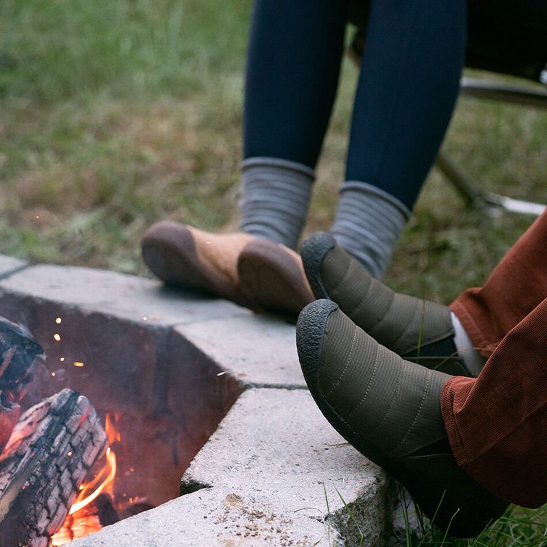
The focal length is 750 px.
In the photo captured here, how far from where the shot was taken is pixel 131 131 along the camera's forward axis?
2910mm

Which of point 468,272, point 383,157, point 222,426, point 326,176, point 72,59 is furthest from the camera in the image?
point 72,59

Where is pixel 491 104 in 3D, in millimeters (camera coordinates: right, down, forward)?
(992, -768, 3408)

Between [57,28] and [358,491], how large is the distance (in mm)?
3449

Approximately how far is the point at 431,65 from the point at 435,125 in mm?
101

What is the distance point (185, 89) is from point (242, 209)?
2.07 m

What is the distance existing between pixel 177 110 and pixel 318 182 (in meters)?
0.80

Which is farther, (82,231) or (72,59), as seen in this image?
(72,59)

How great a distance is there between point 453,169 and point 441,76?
1.00 meters

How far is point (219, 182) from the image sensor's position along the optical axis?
2.60 metres

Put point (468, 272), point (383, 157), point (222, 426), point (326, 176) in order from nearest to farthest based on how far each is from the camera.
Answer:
point (222, 426) → point (383, 157) → point (468, 272) → point (326, 176)

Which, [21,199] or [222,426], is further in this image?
[21,199]

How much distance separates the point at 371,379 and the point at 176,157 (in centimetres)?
201

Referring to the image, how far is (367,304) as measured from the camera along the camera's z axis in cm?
113

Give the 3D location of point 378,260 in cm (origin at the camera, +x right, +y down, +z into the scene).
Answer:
(19, -2, 135)

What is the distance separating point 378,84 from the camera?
130 cm

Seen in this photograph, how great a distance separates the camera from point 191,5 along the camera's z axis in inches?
171

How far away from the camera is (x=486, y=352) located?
1.09 metres

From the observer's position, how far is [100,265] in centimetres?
204

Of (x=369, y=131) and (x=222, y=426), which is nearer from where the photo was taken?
(x=222, y=426)

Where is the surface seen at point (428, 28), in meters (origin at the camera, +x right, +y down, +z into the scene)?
(0.26, -0.42, 1.27)

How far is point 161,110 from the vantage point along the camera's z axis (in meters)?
3.17

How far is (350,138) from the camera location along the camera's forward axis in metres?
1.35
